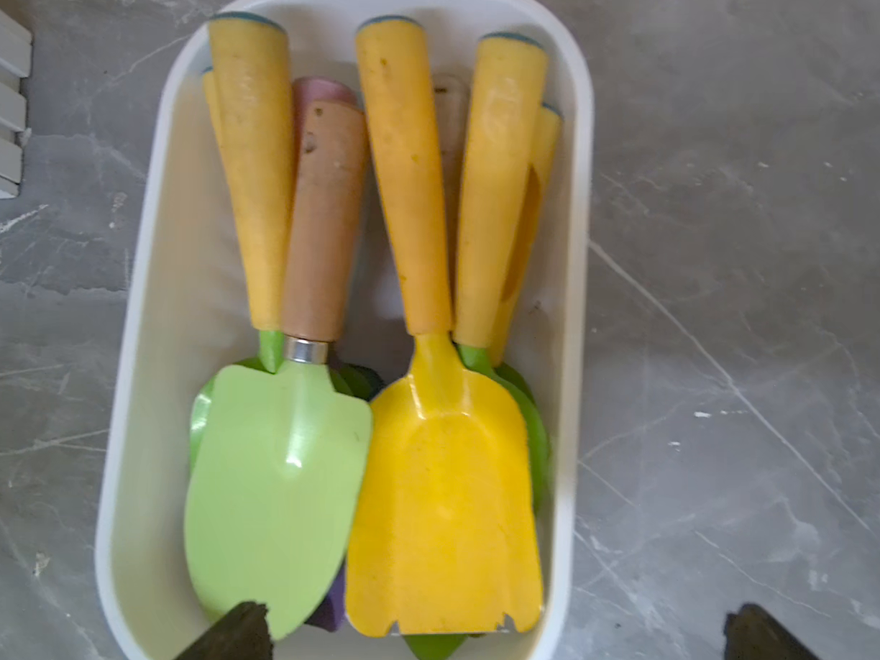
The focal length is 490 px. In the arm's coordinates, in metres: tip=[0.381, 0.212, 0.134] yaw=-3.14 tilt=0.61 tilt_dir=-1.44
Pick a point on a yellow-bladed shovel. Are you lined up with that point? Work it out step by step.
Yellow-bladed shovel: at (444, 486)
Spot straight below the gripper: (504, 537)
Error right in the image ≈ -0.023 m
Error up in the image ≈ 0.016 m
Image right, in the arm's axes = (cos(yaw), sin(yaw)) = (cos(-3.14), sin(-3.14)) = (-1.000, -0.002)
Image up, in the arm's axes = (-sin(yaw), cos(yaw)) = (0.002, -1.000)
Move = error right · image right + error up · image up = -0.023 · (-1.000, -0.002) + 0.016 · (0.002, -1.000) = (0.023, -0.016) m
Goal = tip + move = (0.381, 0.212) + (0.023, -0.016) = (0.404, 0.196) m
Length of the move = √(0.023² + (-0.016)²) = 0.028 m
Lined up (within 0.02 m)? 0.028 ≥ 0.02, so no
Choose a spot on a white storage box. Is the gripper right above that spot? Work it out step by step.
White storage box: at (576, 219)
Spot straight below the gripper: (504, 537)
Error right in the image ≈ 0.025 m
Error up in the image ≈ 0.105 m
Image right, in the arm's axes = (cos(yaw), sin(yaw)) = (cos(-3.14), sin(-3.14)) = (-1.000, -0.002)
Image up, in the arm's axes = (-sin(yaw), cos(yaw)) = (0.002, -1.000)
Move = error right · image right + error up · image up = 0.025 · (-1.000, -0.002) + 0.105 · (0.002, -1.000) = (-0.025, -0.105) m
Goal = tip + move = (0.381, 0.212) + (-0.025, -0.105) = (0.356, 0.107) m
Length of the move = √((-0.025)² + (-0.105)²) = 0.108 m
Lined up (within 0.02 m)? 0.108 ≥ 0.02, so no
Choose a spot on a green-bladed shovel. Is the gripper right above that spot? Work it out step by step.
Green-bladed shovel: at (277, 486)
Spot straight below the gripper: (504, 537)
Error right in the image ≈ -0.090 m
Error up in the image ≈ 0.014 m
Image right, in the arm's axes = (cos(yaw), sin(yaw)) = (cos(-3.14), sin(-3.14)) = (-1.000, -0.002)
Image up, in the arm's axes = (-sin(yaw), cos(yaw)) = (0.002, -1.000)
Move = error right · image right + error up · image up = -0.090 · (-1.000, -0.002) + 0.014 · (0.002, -1.000) = (0.090, -0.014) m
Goal = tip + move = (0.381, 0.212) + (0.090, -0.014) = (0.471, 0.198) m
Length of the move = √(0.090² + (-0.014)²) = 0.091 m
Lined up (within 0.02 m)? 0.091 ≥ 0.02, so no
